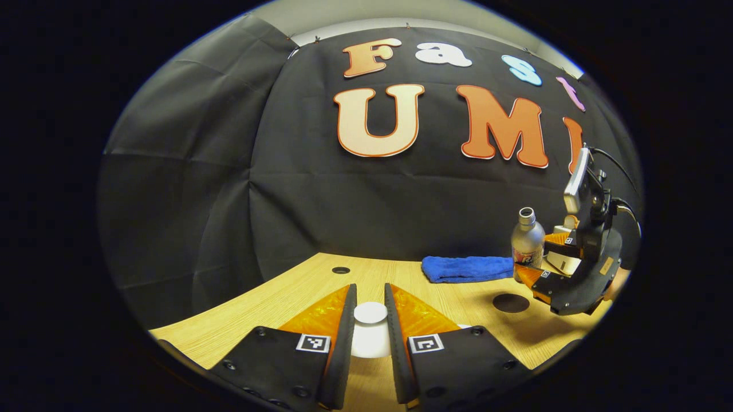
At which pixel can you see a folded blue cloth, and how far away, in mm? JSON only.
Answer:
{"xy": [467, 269], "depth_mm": 466}

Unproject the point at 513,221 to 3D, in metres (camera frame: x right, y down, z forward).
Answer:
(0.521, 0.047, 0.502)

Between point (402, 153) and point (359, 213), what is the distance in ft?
0.91

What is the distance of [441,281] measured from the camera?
0.45 metres

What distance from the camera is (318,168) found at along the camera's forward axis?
0.64 metres

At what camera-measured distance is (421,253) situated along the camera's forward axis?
0.63m

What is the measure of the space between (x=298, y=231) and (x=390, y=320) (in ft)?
2.16

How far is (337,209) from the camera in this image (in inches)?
25.80

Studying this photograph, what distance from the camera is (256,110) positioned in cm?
53.3

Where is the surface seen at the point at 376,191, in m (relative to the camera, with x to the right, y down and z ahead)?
(0.031, -0.070, 0.615)

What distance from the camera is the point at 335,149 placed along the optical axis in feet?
2.03

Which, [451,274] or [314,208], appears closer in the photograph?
[451,274]

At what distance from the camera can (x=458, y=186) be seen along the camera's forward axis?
549mm

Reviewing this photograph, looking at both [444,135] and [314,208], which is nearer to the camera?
[444,135]

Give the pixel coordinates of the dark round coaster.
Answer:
[510,302]

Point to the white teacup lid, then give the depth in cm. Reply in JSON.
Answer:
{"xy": [370, 313], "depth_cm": 9.8}

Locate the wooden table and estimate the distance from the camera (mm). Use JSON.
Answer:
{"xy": [275, 297], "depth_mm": 332}

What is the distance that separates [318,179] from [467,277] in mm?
619

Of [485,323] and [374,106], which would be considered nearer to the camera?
[485,323]

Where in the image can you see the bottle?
(526, 241)

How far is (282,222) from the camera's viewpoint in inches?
25.97

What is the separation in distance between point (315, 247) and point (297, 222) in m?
0.14
